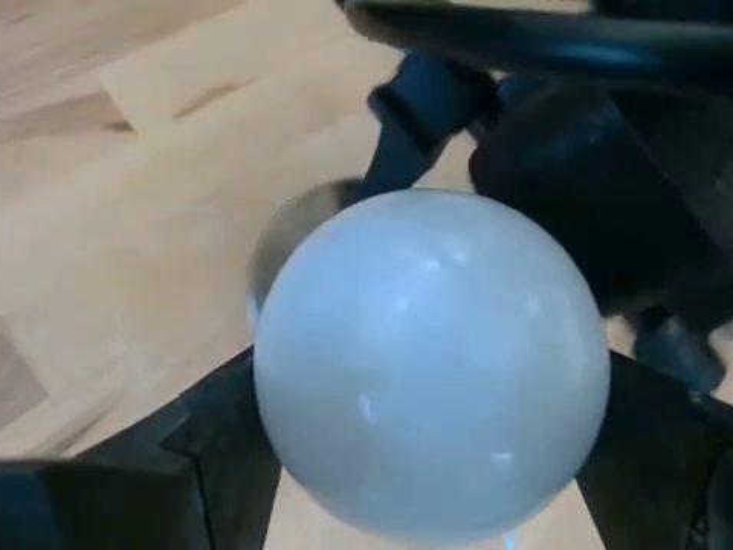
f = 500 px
Distance of point (3, 339) from the lens? I need it in centimetres. Tell me briefly.
About 22.6 centimetres.

What depth does the camera see point (550, 361) at? I need it in centimetres. Tell me briefly.
Maybe 7.4 centimetres.

How far from the camera would you say point (167, 385) is? I need it in centimetres. Tell me briefly.
Estimated at 24.3 centimetres.

Check the photo: how much farther is point (248, 245) than point (561, 434)? I need it in centimetres. Tell me briefly.
19.6 centimetres behind.

Quick check: how far is point (248, 245) from point (379, 98)? I need it in centimetres. Tell me briefly.
roughly 14.5 centimetres

What's the depth to point (428, 162)? I need it in centimetres. Tell me briefly.
Maybe 15.1 centimetres.

Length of the straight line joining point (3, 339) and point (561, 434)? I need it in centimetres. Tell me briefly.
~24.8 centimetres

Depth to point (379, 98), please. I need it in centimetres. Tell me briefly.
About 14.6 centimetres.

